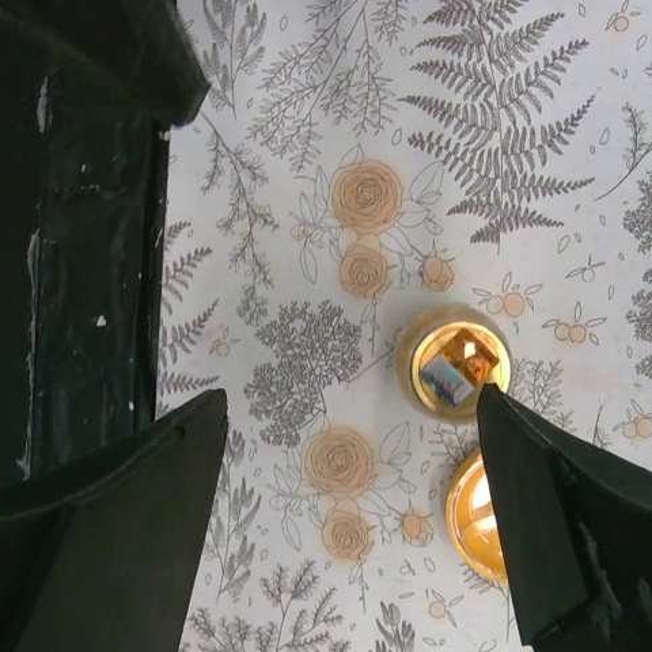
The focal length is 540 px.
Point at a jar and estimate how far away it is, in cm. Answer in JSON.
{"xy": [455, 363], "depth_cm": 19.3}
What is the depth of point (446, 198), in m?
0.29
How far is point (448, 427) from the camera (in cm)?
28.9
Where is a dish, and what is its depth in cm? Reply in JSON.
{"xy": [482, 514], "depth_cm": 28.4}
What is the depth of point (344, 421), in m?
0.29
